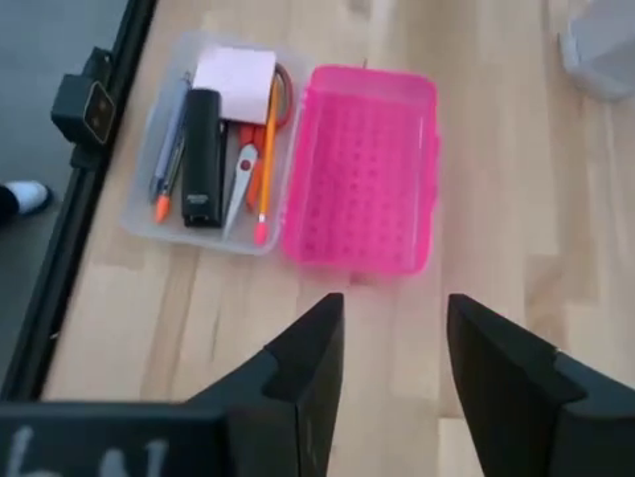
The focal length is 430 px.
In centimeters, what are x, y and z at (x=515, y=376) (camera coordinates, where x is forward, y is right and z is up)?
(6.7, 3.2, -2.3)

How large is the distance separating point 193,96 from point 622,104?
53.9cm

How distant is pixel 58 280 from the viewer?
39.1cm

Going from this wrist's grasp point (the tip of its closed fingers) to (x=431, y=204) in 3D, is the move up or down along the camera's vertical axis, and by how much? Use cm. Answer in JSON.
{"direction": "up", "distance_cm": 5.5}

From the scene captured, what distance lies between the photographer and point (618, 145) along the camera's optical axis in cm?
51.1

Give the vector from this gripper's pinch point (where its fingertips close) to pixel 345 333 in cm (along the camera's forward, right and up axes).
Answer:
(29.8, 0.6, -7.1)

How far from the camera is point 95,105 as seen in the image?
15.51 inches

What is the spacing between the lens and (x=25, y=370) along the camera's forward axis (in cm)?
36.9

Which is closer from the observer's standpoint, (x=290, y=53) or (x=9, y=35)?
(x=290, y=53)

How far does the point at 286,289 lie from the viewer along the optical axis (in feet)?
1.350

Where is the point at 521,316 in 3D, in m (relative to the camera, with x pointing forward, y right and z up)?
(0.429, 0.215, -0.081)

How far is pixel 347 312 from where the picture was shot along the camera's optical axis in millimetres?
411

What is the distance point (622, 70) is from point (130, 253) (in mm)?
592

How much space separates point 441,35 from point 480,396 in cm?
54.4

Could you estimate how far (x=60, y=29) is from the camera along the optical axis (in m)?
1.570

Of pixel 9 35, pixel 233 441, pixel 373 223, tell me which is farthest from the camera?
pixel 9 35

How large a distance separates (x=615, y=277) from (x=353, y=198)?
0.315 metres

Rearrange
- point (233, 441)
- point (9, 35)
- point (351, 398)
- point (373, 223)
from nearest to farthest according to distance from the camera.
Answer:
point (233, 441) < point (351, 398) < point (373, 223) < point (9, 35)

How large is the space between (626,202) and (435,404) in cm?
34.8

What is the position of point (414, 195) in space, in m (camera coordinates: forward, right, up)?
(0.453, 0.105, 0.046)

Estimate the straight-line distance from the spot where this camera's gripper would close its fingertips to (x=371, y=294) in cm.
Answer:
31.5

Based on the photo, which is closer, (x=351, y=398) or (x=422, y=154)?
(x=351, y=398)

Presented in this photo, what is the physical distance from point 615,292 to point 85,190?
55.9 centimetres

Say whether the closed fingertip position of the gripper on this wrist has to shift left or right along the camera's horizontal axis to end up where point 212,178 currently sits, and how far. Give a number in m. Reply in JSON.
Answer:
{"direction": "left", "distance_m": 0.113}

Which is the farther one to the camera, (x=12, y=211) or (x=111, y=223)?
(x=12, y=211)

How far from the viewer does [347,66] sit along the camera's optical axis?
0.453m

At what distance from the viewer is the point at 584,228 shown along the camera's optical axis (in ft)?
1.537
